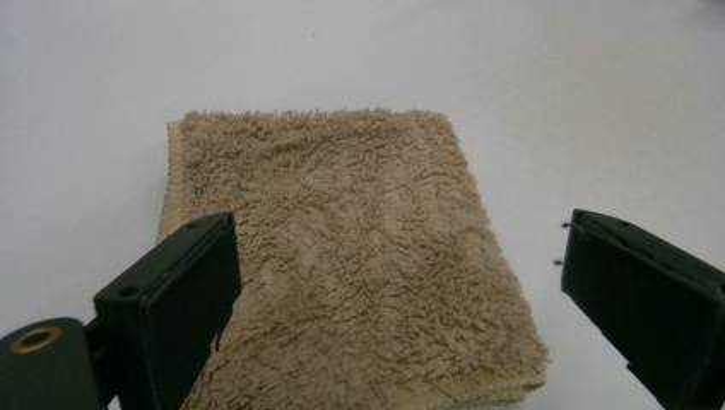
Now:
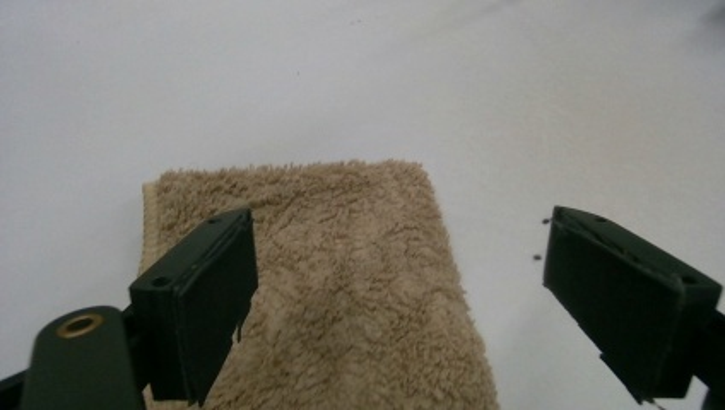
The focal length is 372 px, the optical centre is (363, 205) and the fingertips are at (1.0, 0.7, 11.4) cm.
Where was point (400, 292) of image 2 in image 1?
[433, 232]
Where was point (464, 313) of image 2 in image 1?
[497, 253]
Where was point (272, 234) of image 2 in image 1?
[299, 178]
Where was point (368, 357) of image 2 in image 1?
[405, 292]
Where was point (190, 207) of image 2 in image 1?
[216, 147]
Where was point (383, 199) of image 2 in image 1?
[410, 145]
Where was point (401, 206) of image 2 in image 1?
[428, 153]
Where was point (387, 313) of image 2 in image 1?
[421, 250]
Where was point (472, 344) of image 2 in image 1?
[509, 280]
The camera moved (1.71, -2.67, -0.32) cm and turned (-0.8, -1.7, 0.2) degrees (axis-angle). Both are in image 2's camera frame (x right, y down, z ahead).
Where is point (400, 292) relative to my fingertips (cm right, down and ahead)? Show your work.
In image 1: (433, 232)
Lens distortion: small
Without the rotation = (433, 232) rotated by (0.8, 1.7, -0.2) degrees = (445, 227)
Shift in y = 227 - 292 = -65 px
Pixels from centre = 227 - 205 = 22 px
Depth = (focal length * move down - pixels from centre * move ahead) / shift = (372 * (-2.67) - 22 * (-0.32)) / (-65) = (-993.24 - (-7.04)) / (-65) = -986.2 / (-65) = 15.2 cm
Right of the camera = (x - centre x) * depth / focal length = (400 - 363) * 15.2 / 372 = 1.5 cm
Down from the camera = (y - centre y) * depth / focal length = (292 - 205) * 15.2 / 372 = 3.6 cm
From the fingertips = (right, down, depth) - fingertips = (1.5, 3.6, 15.2) - (1.0, 0.7, 11.4) = (0.5, 2.9, 3.8) cm
If I closed now, would that point be between the fingertips? no
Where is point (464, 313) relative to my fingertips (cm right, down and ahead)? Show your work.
In image 1: (497, 253)
Lens distortion: small
Without the rotation = (497, 253) rotated by (0.8, 1.7, -0.2) degrees = (510, 248)
Shift in y = 248 - 313 = -65 px
Pixels from centre = 248 - 205 = 43 px
Depth = (focal length * move down - pixels from centre * move ahead) / shift = (372 * (-2.67) - 43 * (-0.32)) / (-65) = (-993.24 - (-13.76)) / (-65) = -979.48 / (-65) = 15.1 cm
Right of the camera = (x - centre x) * depth / focal length = (464 - 363) * 15.1 / 372 = 4.1 cm
Down from the camera = (y - centre y) * depth / focal length = (313 - 205) * 15.1 / 372 = 4.4 cm
From the fingertips = (right, down, depth) - fingertips = (4.1, 4.4, 15.1) - (1.0, 0.7, 11.4) = (3.1, 3.7, 3.7) cm
If I closed now, would that point be between the fingertips? no
